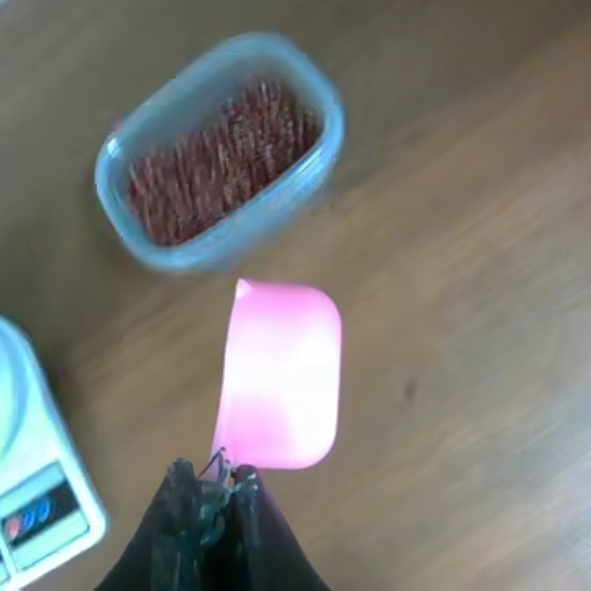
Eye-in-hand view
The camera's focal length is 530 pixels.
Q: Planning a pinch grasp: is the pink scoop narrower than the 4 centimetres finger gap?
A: Yes.
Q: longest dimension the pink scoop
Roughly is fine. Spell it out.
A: Four centimetres.
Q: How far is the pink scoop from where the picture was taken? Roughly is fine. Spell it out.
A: Eleven centimetres.
